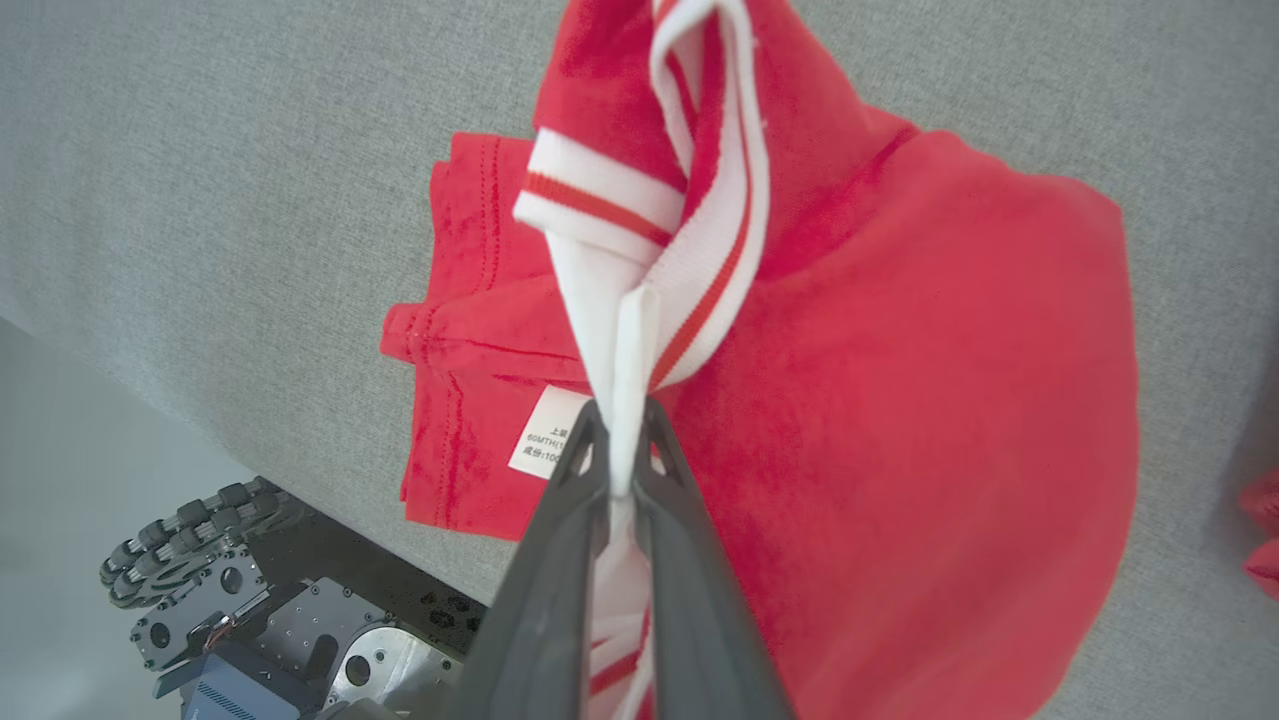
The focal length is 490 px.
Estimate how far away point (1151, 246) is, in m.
0.161
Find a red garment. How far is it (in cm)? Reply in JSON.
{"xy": [900, 401], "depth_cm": 16.2}
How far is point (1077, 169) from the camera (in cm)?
16.4
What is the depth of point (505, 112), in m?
0.188
